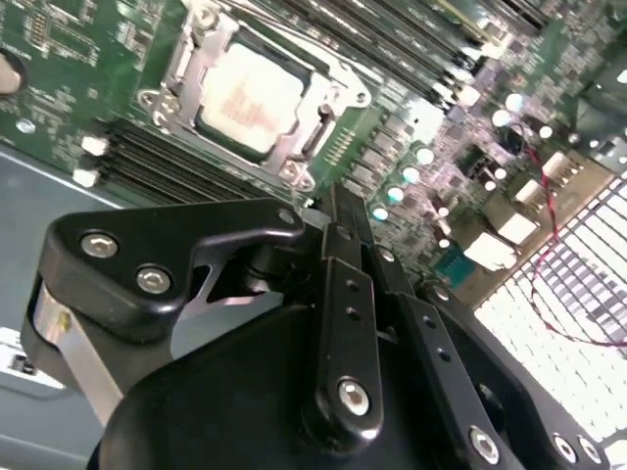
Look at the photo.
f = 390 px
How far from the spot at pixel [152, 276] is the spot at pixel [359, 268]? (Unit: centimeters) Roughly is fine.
5 centimeters

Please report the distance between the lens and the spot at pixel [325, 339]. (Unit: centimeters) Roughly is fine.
7 centimeters

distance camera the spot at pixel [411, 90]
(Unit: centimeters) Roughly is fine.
19 centimeters

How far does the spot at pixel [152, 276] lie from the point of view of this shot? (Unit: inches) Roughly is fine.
3 inches

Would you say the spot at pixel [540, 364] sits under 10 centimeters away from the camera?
No

